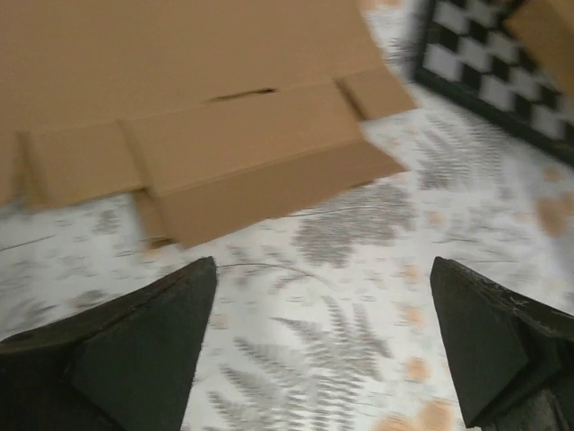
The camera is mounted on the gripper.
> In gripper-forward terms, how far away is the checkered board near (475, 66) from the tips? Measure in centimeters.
31.5 centimeters
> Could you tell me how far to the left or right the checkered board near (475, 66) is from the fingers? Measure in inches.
right 6.4 inches
